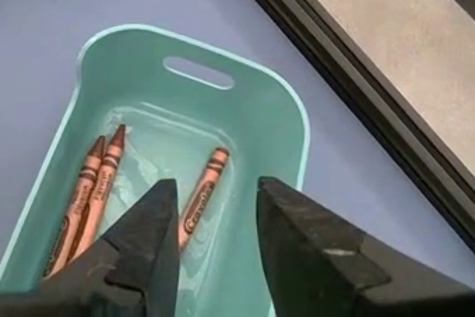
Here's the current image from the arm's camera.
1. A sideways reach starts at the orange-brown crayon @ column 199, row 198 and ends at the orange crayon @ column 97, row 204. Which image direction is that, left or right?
left
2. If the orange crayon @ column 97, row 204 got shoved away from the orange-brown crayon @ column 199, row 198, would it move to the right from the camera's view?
no
